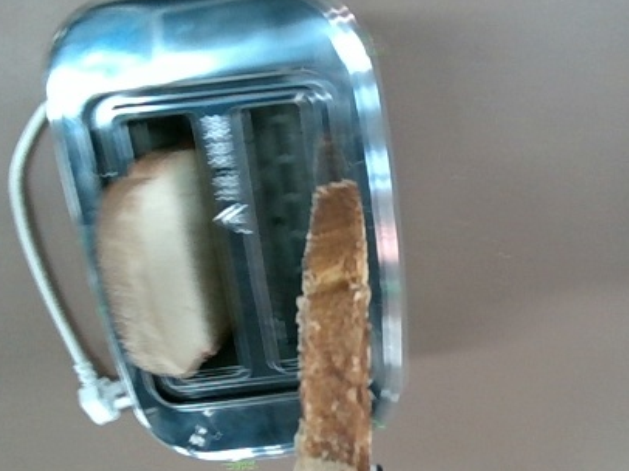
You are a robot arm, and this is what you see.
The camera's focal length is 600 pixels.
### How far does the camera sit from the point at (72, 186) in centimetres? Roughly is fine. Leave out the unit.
30

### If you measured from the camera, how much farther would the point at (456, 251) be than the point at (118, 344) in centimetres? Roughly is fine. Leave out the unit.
18

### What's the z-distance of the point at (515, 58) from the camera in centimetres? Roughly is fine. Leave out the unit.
44

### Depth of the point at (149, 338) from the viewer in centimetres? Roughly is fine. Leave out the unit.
29

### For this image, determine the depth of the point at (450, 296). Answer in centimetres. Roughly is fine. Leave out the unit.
50

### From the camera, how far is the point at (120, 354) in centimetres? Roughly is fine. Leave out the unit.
31

